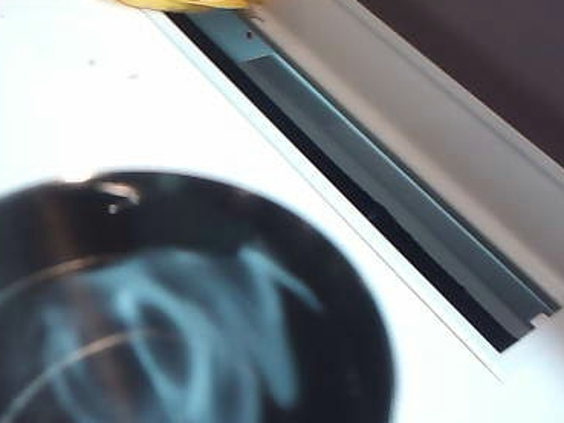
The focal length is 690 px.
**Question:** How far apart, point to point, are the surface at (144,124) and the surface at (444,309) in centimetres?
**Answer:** 22cm

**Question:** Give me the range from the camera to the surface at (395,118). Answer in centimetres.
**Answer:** 51cm

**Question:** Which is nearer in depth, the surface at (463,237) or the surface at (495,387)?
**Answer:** the surface at (495,387)

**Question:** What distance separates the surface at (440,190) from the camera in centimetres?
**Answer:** 49cm

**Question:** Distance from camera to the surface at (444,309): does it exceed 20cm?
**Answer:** yes

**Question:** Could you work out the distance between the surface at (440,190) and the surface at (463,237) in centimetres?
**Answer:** 4cm

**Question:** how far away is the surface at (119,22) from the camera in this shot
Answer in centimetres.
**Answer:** 52cm

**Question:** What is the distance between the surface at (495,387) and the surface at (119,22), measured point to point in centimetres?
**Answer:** 36cm

